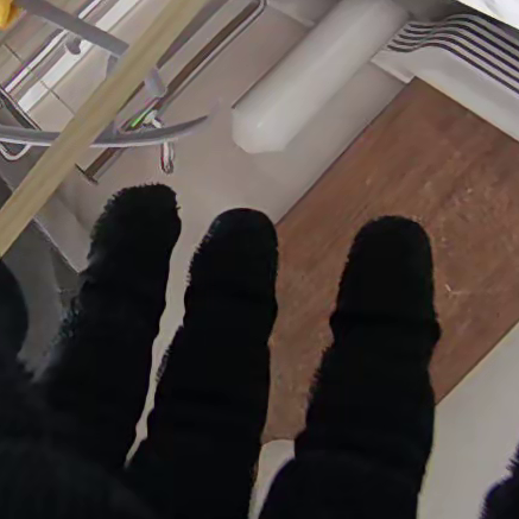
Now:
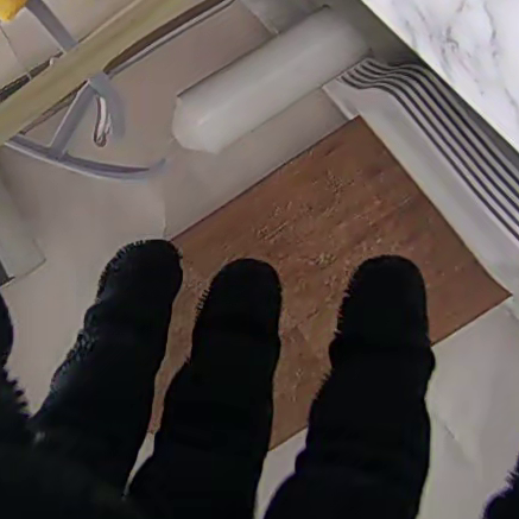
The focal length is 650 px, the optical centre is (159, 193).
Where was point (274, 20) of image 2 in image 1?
[308, 14]
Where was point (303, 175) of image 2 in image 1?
[375, 147]
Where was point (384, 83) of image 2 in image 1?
[432, 40]
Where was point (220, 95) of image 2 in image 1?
[273, 95]
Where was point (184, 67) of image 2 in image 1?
[232, 79]
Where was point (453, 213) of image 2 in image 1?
out of view
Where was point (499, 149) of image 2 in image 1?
out of view
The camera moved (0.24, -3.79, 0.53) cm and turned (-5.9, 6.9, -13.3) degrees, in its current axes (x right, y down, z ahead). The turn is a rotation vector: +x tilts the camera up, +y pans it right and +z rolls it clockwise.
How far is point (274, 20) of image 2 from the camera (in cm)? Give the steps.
In image 1: (308, 14)
Lens distortion: small
Corrected for the turn = (308, 14) rotated by (5.9, -6.9, 13.3) degrees = (276, -24)
Disparity in y = -24 - 20 = -44 px
Pixels from centre = -24 - 193 = -217 px
Depth = (focal length * move down - pixels from centre * move ahead) / disparity = (650 * (-3.79) - (-217) * 0.53) / (-44) = (-2463.5 - (-115.01)) / (-44) = -2348.49 / (-44) = 53.4 cm
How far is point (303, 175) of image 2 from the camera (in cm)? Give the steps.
In image 1: (375, 147)
Lens distortion: small
Corrected for the turn = (375, 147) rotated by (5.9, -6.9, 13.3) degrees = (305, 123)
Disparity in y = 123 - 175 = -52 px
Pixels from centre = 123 - 193 = -70 px
Depth = (focal length * move down - pixels from centre * move ahead) / disparity = (650 * (-3.79) - (-70) * 0.53) / (-52) = (-2463.5 - (-37.1)) / (-52) = -2426.4 / (-52) = 46.7 cm
